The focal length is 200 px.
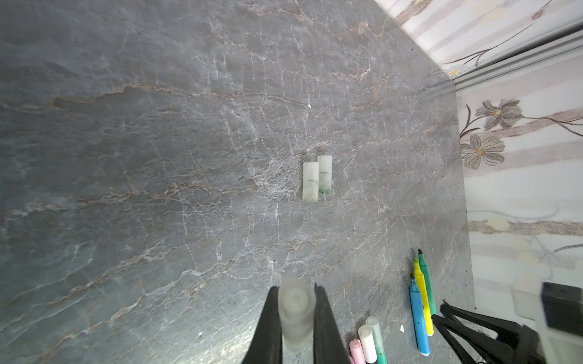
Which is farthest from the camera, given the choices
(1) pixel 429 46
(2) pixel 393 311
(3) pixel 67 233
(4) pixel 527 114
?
(4) pixel 527 114

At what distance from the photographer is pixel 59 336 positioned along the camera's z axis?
3.86 inches

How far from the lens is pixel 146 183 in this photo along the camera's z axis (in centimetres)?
12.3

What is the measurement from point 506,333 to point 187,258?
368mm

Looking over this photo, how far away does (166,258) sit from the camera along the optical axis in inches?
4.99

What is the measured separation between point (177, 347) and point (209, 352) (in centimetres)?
2.3

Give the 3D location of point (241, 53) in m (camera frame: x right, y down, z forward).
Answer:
(-0.047, -0.099, 0.170)

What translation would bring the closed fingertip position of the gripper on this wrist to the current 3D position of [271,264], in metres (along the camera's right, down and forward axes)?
(-0.021, 0.016, 0.078)

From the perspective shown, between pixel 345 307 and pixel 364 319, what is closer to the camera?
pixel 345 307

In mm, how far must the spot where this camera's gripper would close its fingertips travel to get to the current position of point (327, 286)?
132

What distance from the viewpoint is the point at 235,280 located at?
0.152 m

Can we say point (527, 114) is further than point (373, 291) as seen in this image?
Yes

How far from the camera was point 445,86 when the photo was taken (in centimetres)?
53.1

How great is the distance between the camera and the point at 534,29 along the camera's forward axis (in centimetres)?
47.9

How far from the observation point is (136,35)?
0.412 feet

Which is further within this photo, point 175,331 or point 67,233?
point 175,331

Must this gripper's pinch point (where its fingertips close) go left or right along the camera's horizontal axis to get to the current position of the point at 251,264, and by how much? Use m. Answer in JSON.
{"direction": "left", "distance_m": 0.036}

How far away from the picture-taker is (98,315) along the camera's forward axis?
0.349 feet

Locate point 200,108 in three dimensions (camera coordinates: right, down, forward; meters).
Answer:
(-0.070, -0.048, 0.146)

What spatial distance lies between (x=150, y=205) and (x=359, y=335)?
0.243 metres

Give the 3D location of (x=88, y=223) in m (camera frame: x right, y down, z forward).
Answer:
(-0.110, 0.021, 0.107)

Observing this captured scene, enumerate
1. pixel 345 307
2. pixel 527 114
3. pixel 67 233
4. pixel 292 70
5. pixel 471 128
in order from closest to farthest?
pixel 67 233
pixel 292 70
pixel 345 307
pixel 527 114
pixel 471 128

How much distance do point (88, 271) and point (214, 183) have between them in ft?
0.251

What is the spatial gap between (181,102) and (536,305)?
890 mm

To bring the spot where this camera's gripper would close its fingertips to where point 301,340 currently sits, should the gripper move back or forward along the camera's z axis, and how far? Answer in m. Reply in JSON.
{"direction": "back", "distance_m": 0.028}

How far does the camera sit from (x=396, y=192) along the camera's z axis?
12.65 inches

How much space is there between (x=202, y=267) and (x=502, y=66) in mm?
844
